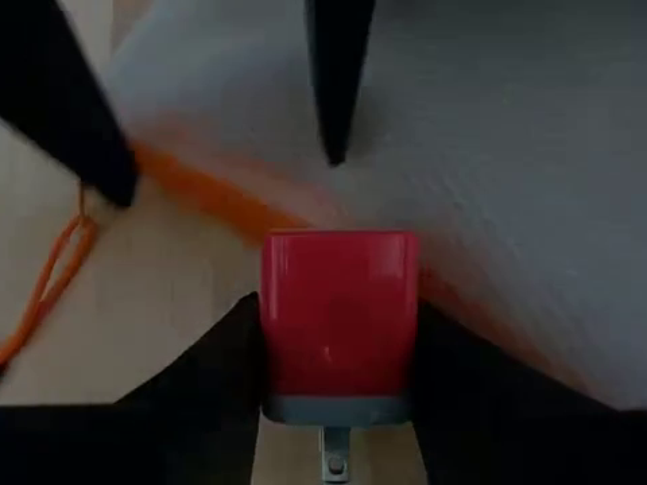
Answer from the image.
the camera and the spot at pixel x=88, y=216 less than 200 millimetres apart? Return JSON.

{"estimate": true}

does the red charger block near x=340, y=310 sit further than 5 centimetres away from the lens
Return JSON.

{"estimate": true}

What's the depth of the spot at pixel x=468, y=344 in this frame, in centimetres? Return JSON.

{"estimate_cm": 8.1}

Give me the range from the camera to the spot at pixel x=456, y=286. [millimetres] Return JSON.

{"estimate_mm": 119}

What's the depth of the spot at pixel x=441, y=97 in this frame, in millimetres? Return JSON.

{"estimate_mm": 130}

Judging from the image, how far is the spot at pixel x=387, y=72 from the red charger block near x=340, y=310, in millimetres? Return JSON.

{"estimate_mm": 82}

